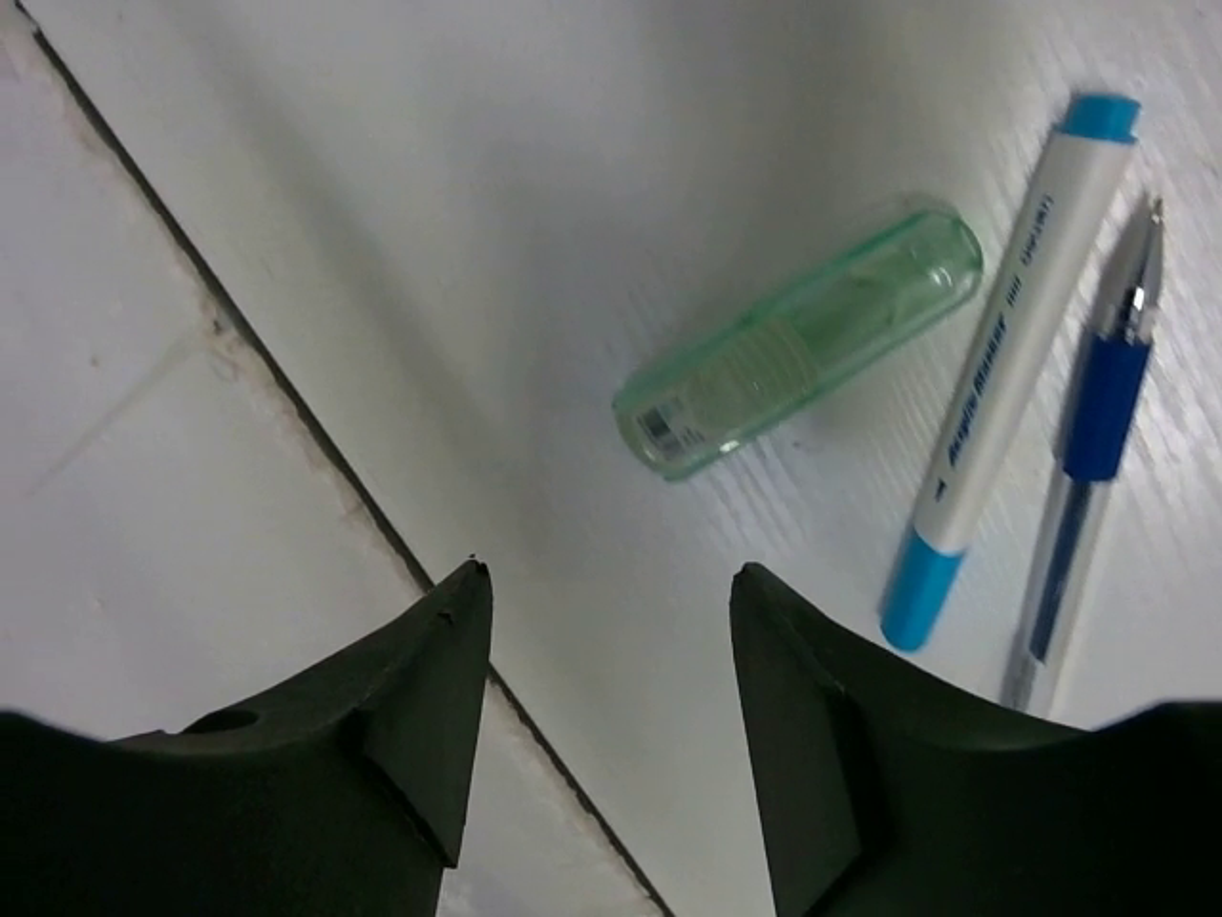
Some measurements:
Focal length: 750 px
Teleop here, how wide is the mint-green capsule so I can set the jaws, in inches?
About 1.0 inches.
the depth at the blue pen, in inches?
About 6.0 inches.
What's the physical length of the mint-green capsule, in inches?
About 3.4 inches.
